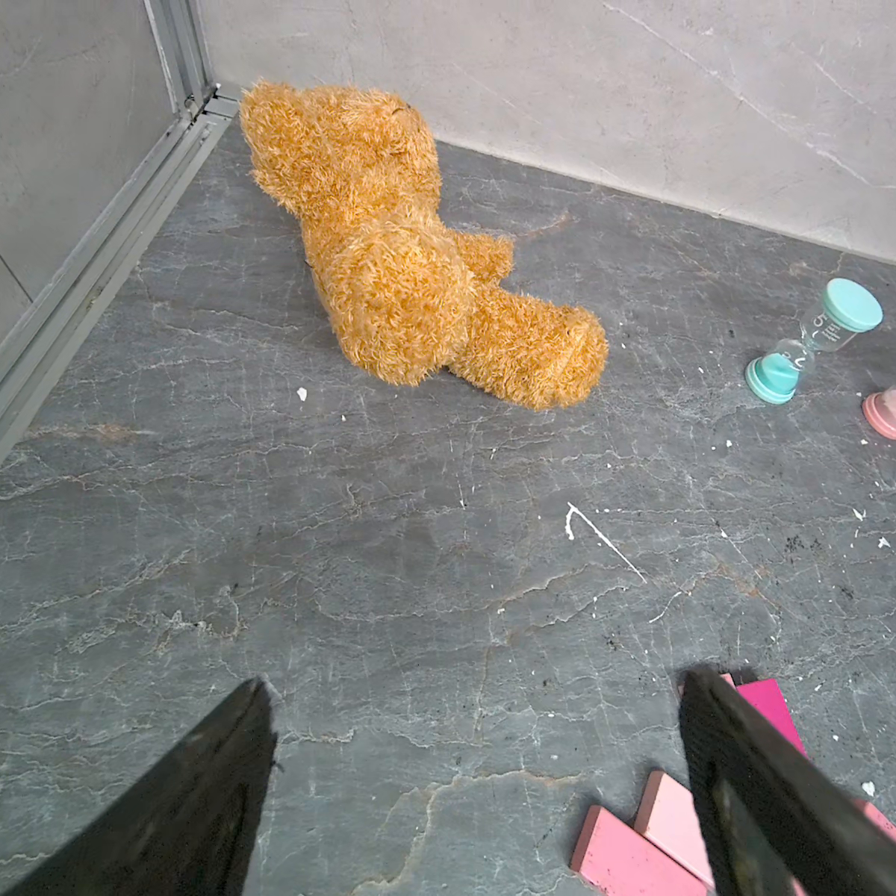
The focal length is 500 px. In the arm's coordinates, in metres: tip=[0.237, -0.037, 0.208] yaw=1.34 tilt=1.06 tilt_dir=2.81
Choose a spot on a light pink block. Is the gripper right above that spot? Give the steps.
Light pink block: pixel (620, 863)
Where the gripper would land: (411, 757)
Gap right in the picture ≈ 0.104 m
Gap up in the picture ≈ -0.040 m
Picture right, in the arm's axes = (cos(yaw), sin(yaw)) = (cos(1.34), sin(1.34)) = (0.229, 0.973)
Picture up, in the arm's axes = (-sin(yaw), cos(yaw)) = (-0.973, 0.229)
Move = gap right * picture right + gap up * picture up = 0.104 * (0.229, 0.973) + (-0.040) * (-0.973, 0.229) = (0.063, 0.092) m
Goal = tip + move = (0.237, -0.037) + (0.063, 0.092) = (0.300, 0.055) m
Length of the move = sqrt(0.063^2 + 0.092^2) = 0.112 m
Lined up (within 0.02 m)? 0.112 >= 0.02, so no
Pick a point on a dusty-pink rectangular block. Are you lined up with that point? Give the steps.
Dusty-pink rectangular block: pixel (665, 823)
Where the gripper would land: (411, 757)
Gap right in the picture ≈ 0.133 m
Gap up in the picture ≈ -0.026 m
Picture right, in the arm's axes = (cos(yaw), sin(yaw)) = (cos(1.34), sin(1.34)) = (0.229, 0.973)
Picture up, in the arm's axes = (-sin(yaw), cos(yaw)) = (-0.973, 0.229)
Move = gap right * picture right + gap up * picture up = 0.133 * (0.229, 0.973) + (-0.026) * (-0.973, 0.229) = (0.056, 0.123) m
Goal = tip + move = (0.237, -0.037) + (0.056, 0.123) = (0.293, 0.086) m
Length of the move = sqrt(0.056^2 + 0.123^2) = 0.135 m
Lined up (within 0.02 m)? 0.135 >= 0.02, so no
